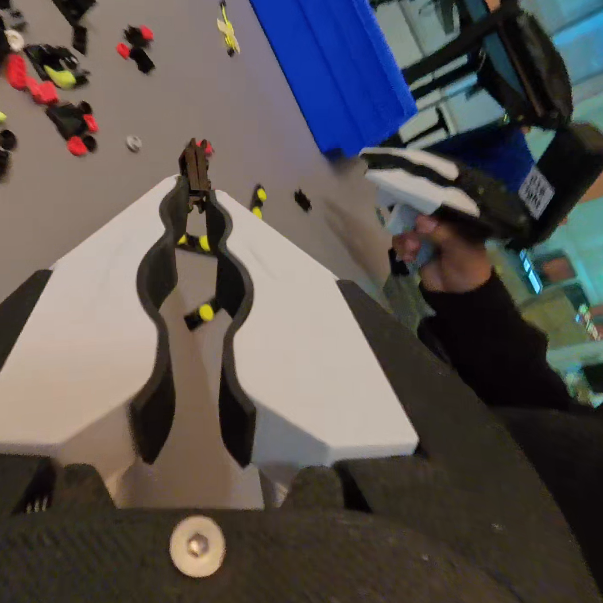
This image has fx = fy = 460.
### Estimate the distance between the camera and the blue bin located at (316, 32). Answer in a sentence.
It's roughly 49.2 cm from the lens.

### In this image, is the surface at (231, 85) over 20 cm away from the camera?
Yes

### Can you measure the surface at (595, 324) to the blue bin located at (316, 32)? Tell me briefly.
Approximately 569.9 cm.

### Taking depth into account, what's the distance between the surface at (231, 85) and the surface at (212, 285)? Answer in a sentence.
The distance is about 21.4 cm.

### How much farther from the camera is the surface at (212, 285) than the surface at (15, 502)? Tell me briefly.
20.3 cm farther.

